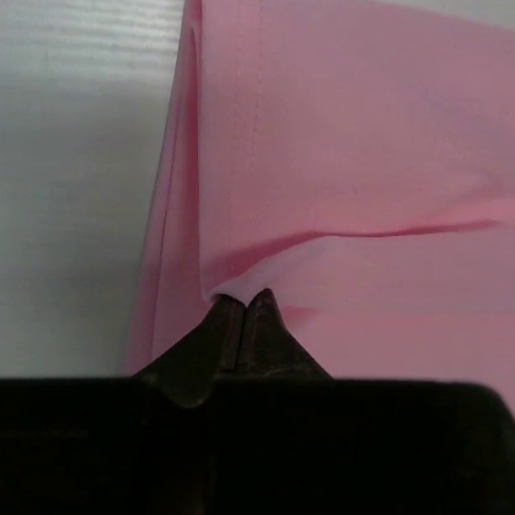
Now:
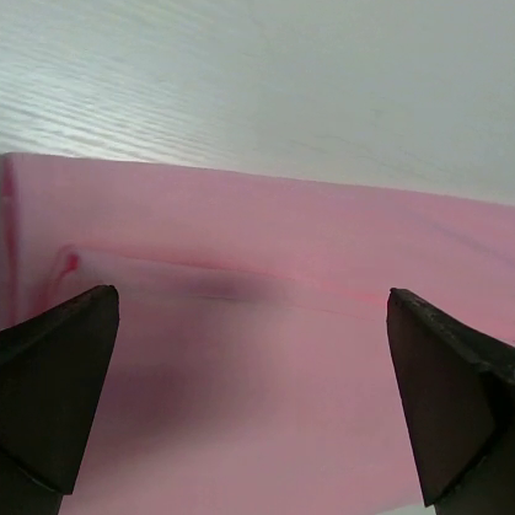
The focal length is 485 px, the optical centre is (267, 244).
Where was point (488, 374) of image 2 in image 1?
on the gripper
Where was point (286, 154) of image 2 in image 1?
out of view
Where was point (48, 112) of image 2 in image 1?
out of view
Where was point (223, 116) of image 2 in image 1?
out of view
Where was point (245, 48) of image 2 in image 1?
out of view
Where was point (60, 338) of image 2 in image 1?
on the gripper
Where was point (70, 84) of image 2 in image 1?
out of view
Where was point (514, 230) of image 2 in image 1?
out of view
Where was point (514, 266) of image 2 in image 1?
out of view
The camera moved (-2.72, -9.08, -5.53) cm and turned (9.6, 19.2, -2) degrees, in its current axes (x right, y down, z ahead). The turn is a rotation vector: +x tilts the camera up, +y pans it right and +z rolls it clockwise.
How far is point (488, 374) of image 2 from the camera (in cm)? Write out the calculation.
Same point in image 1: it moves with the camera, so can't triangulate
Depth ≈ 8.1 cm
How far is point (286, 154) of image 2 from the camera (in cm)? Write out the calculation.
Same point in image 1: out of view, so can't triangulate
Depth ≈ 22.0 cm
